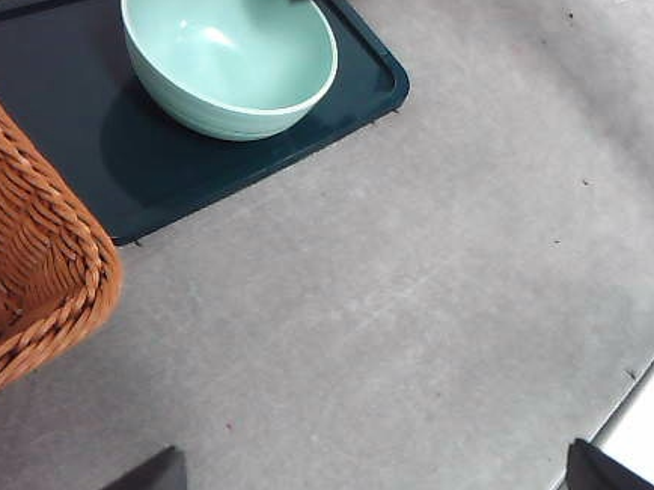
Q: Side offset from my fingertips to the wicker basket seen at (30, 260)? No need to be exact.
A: 6in to the left
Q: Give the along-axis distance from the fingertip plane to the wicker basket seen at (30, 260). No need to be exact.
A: 7in
